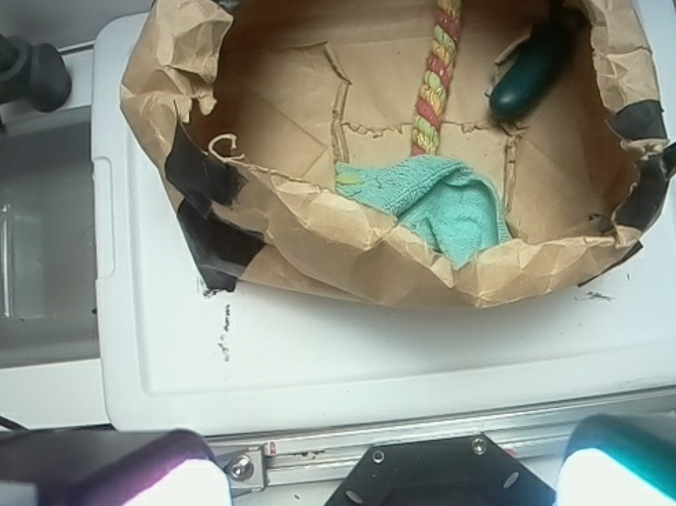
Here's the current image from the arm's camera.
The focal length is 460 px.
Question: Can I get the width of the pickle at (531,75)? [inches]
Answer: 1.3 in.

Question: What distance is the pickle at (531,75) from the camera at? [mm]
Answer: 276 mm.

